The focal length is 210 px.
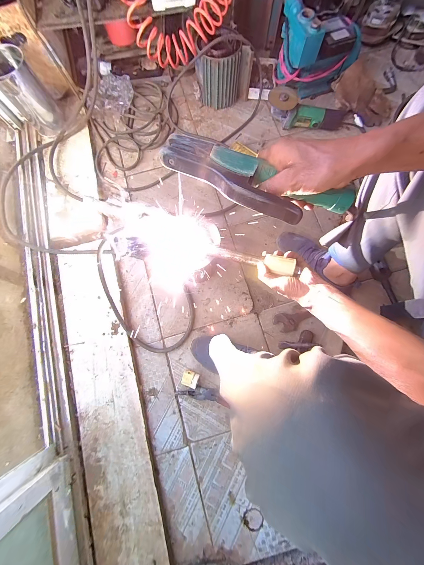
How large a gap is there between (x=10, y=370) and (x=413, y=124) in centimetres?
94.1

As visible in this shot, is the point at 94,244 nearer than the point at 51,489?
No

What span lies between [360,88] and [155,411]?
125.7 centimetres

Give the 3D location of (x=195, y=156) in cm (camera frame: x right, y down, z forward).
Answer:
(-2.2, -16.4, 27.4)

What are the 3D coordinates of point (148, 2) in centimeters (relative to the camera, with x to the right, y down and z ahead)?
(-18.7, -83.0, 62.5)

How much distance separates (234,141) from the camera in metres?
0.757

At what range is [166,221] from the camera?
0.696 metres

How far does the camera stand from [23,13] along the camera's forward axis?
605 millimetres

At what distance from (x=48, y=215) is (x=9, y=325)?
0.364 metres

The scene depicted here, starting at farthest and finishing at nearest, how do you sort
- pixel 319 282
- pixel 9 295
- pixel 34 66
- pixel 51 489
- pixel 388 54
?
pixel 388 54, pixel 34 66, pixel 9 295, pixel 51 489, pixel 319 282

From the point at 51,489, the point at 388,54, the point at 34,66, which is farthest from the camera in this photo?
the point at 388,54

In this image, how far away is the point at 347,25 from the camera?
26.44 inches

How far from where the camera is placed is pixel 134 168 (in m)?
0.762

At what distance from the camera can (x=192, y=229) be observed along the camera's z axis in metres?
0.701

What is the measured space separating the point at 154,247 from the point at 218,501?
71.9cm

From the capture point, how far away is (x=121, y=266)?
2.220 ft

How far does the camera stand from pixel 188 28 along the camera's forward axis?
644mm

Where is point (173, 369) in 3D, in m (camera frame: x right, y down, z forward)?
(-0.112, 0.253, 0.615)

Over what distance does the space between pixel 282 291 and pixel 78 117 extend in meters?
0.980

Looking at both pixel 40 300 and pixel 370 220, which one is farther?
pixel 40 300

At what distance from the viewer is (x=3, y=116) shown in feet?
2.385

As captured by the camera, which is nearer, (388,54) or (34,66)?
(34,66)

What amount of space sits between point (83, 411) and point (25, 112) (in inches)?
38.46
